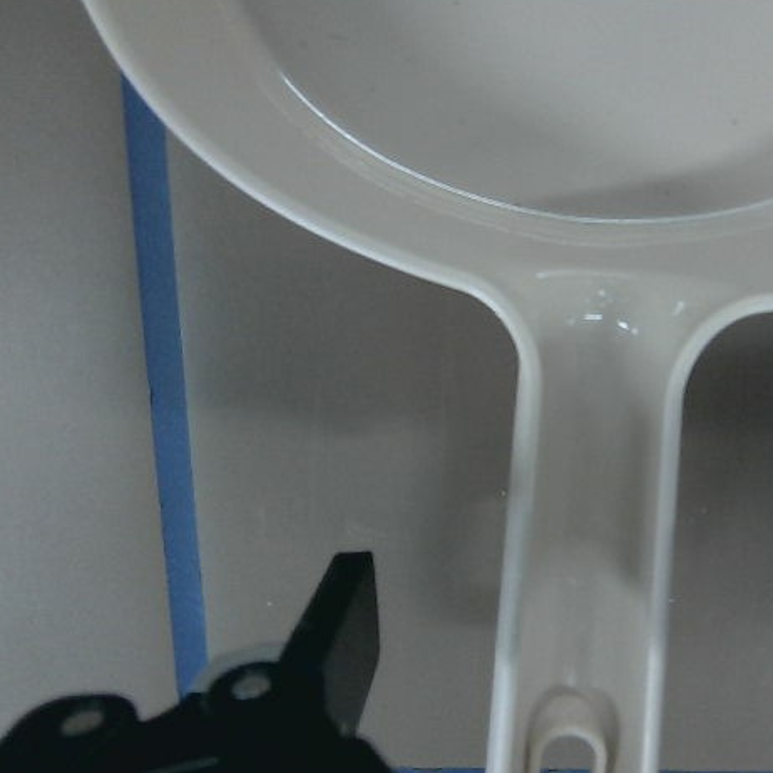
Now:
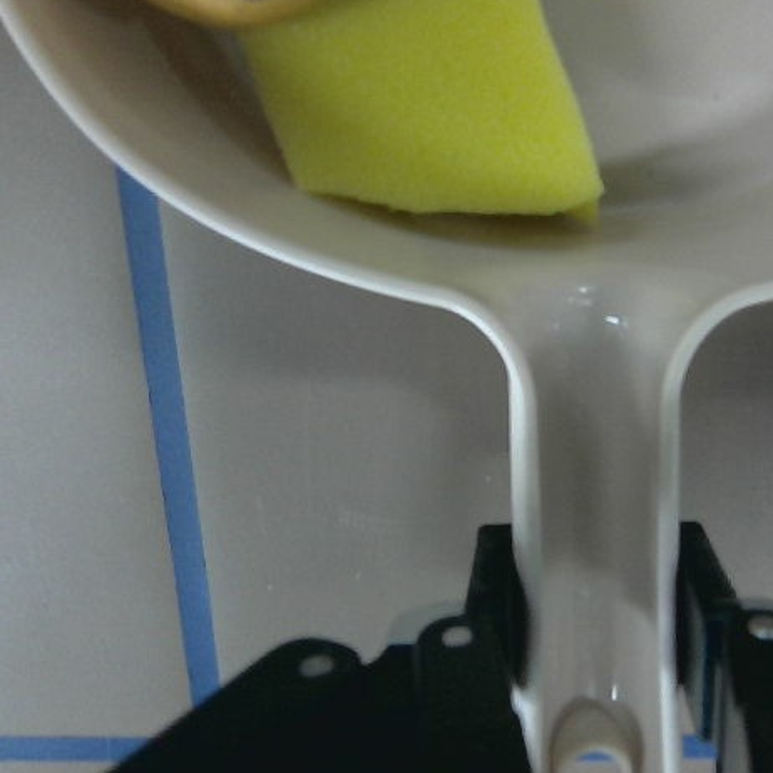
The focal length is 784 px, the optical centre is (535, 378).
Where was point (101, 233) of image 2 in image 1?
[108, 222]
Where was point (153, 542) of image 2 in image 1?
[147, 553]
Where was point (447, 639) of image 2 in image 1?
on the gripper
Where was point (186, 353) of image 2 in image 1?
[191, 352]
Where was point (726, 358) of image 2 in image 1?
[759, 371]
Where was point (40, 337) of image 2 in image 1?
[39, 330]
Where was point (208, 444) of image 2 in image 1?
[210, 448]
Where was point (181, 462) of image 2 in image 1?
[181, 467]
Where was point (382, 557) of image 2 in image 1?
[389, 575]
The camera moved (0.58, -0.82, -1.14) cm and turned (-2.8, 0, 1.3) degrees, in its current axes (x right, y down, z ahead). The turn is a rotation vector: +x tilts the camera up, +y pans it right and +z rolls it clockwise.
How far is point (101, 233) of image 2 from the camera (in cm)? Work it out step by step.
In image 1: (108, 222)
Lens distortion: small
With the camera's turn undone = (108, 222) rotated by (2.8, 0, -1.3) degrees = (100, 192)
Parallax in y = 192 − 233 = -41 px
Pixels from centre = 192 − 378 = -186 px
Depth = (focal length × move down − pixels from centre × move ahead) / parallax = (784 × (-0.82) − (-186) × (-1.14)) / (-41) = (-642.88 − 212.04) / (-41) = -854.92 / (-41) = 20.9 cm
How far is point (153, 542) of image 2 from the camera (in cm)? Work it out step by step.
In image 1: (147, 553)
Lens distortion: small
With the camera's turn undone = (147, 553) rotated by (2.8, 0, -1.3) degrees = (154, 522)
Parallax in y = 522 − 542 = -20 px
Pixels from centre = 522 − 378 = 144 px
Depth = (focal length × move down − pixels from centre × move ahead) / parallax = (784 × (-0.82) − 144 × (-1.14)) / (-20) = (-642.88 − (-164.16)) / (-20) = -478.72 / (-20) = 23.9 cm
